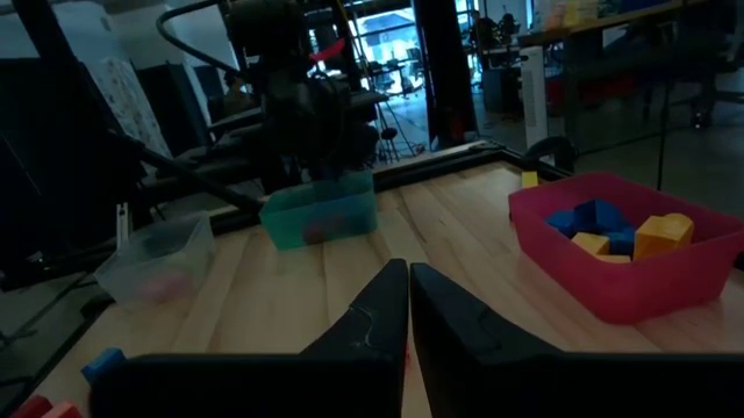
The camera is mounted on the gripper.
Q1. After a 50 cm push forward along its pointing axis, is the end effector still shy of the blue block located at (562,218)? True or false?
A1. False.

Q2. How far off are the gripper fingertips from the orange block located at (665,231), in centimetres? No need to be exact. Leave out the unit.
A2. 31

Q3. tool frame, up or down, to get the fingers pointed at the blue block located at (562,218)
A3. down

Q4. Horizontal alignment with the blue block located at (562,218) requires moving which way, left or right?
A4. right

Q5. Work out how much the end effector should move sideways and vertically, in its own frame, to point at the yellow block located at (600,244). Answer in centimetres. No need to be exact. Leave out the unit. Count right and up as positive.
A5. 21, -11

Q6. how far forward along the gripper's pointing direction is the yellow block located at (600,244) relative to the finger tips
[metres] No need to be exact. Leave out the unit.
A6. 0.24

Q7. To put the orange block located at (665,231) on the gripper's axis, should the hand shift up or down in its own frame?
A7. down

